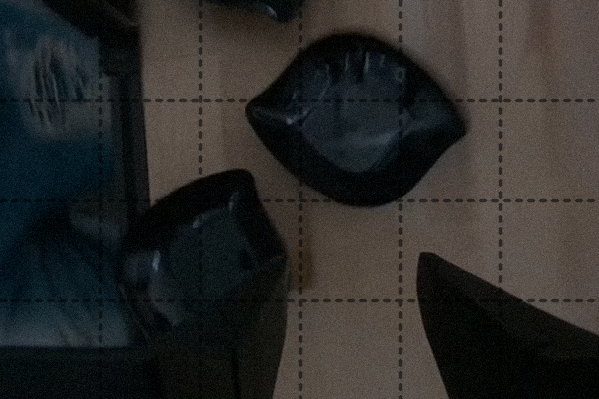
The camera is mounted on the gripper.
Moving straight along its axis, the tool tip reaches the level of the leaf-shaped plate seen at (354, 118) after 3.8 inches.
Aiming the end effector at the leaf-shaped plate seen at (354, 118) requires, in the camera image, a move up.
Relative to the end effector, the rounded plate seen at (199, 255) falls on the left.
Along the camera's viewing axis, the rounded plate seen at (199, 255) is 7.7 inches out.
